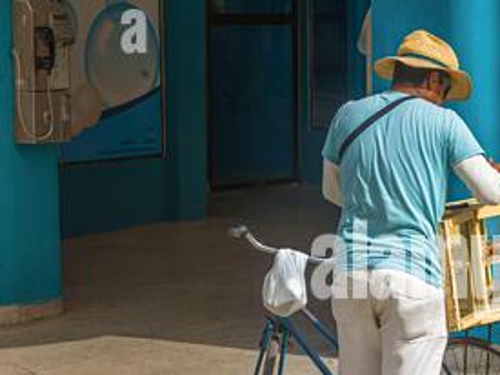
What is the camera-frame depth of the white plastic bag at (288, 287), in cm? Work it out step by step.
Edge pixels: (285, 248), (285, 317)
Actual span parallel to the image plane ≈ 27.5 cm
Apparent span = 317 − 248 = 69 px
Focal length ≈ 1890 px
Distance = focal length × actual span / apparent span = 1890 × 27.5 / 69 = 753.3 cm
